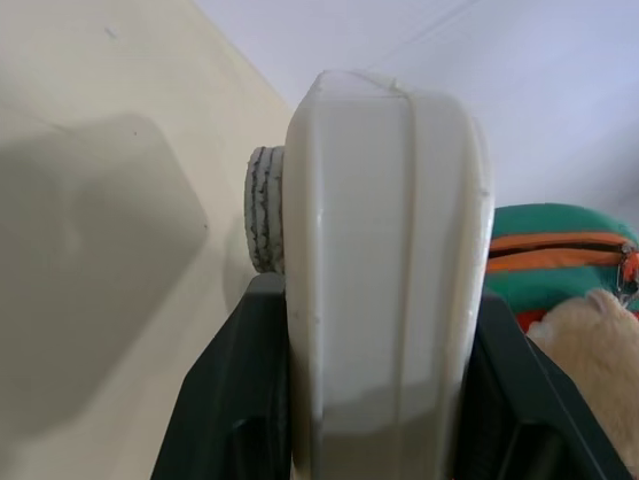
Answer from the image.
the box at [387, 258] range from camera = 6.2 cm.
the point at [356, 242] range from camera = 6.2 cm.
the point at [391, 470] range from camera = 6.8 cm.
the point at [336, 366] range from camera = 6.3 cm.
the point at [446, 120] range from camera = 6.4 cm.
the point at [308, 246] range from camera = 6.2 cm.
